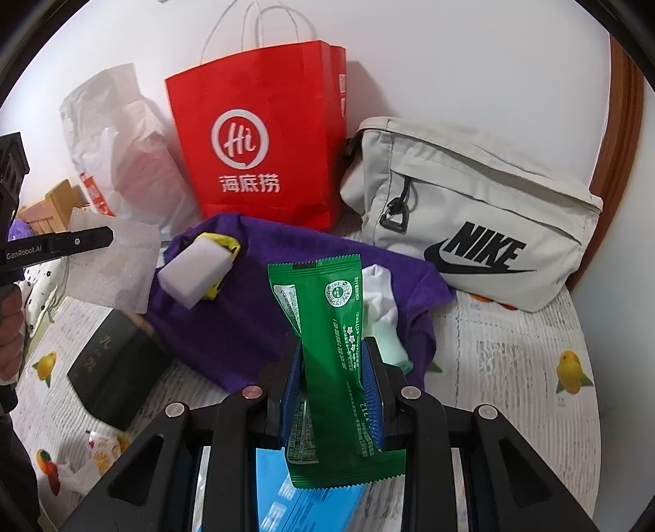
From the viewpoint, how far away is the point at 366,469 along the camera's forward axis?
0.280 ft

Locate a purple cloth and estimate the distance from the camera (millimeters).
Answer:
(252,319), 271 millimeters

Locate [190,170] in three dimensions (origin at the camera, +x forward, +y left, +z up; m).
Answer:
(0.341, 0.213, 0.152)

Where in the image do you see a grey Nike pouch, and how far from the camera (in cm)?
(473, 211), 23.6 cm

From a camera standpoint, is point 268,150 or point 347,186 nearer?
point 268,150

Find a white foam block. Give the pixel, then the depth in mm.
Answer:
(194,274), 254 mm

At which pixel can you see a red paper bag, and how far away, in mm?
(264, 141), 286 mm

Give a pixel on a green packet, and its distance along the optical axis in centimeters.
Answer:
[331,349], 11.6 centimeters

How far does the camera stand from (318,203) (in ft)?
1.105

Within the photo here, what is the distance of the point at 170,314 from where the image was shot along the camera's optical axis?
0.275 m

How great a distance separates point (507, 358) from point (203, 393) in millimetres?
329

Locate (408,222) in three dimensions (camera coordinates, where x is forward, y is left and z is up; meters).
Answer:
(0.273, -0.090, 0.049)

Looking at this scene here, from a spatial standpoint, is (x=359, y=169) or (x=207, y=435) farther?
(x=359, y=169)

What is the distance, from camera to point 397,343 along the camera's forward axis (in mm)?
219

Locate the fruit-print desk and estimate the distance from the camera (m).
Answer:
(513, 370), 0.212 m

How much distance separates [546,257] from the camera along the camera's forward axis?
0.718 ft

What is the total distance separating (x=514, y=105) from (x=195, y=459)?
0.500 meters

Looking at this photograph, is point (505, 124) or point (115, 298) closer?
point (115, 298)

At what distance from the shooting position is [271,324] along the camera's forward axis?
0.268 m

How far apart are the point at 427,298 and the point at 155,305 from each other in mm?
324

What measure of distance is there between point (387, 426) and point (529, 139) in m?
0.466

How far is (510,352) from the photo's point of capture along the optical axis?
0.751ft

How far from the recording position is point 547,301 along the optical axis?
25.2 cm
